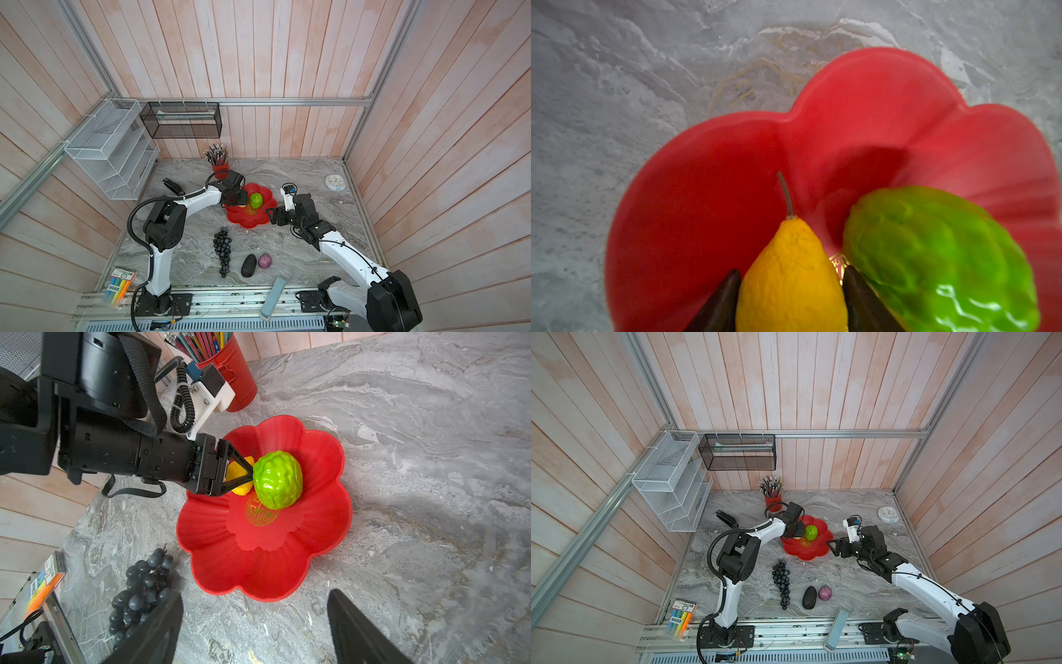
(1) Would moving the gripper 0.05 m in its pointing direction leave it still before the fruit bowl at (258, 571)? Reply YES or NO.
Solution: YES.
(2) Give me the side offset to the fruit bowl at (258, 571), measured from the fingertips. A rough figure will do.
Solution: 0.01 m to the right.
